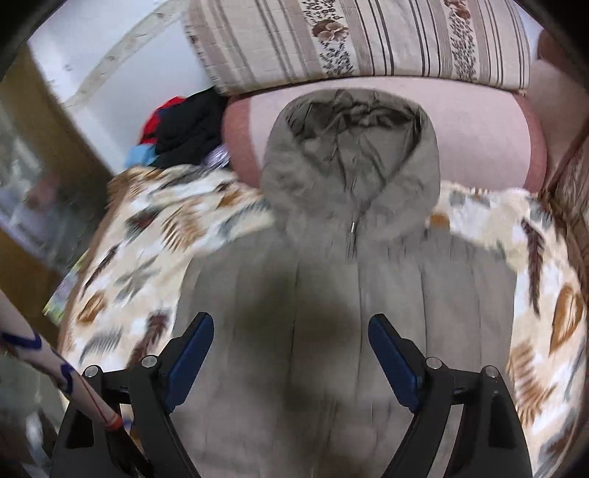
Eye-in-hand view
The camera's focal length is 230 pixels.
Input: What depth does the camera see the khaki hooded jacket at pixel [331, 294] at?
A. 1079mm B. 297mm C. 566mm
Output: B.
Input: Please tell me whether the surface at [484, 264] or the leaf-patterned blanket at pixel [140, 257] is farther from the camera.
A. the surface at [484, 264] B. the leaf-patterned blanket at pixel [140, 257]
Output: B.
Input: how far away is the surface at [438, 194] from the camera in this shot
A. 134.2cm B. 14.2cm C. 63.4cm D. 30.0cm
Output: D.
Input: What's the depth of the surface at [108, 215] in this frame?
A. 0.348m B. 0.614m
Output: B.
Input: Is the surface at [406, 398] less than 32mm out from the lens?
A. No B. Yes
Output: A.
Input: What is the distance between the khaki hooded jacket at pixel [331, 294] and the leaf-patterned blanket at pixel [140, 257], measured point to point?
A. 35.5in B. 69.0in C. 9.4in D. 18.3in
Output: D.
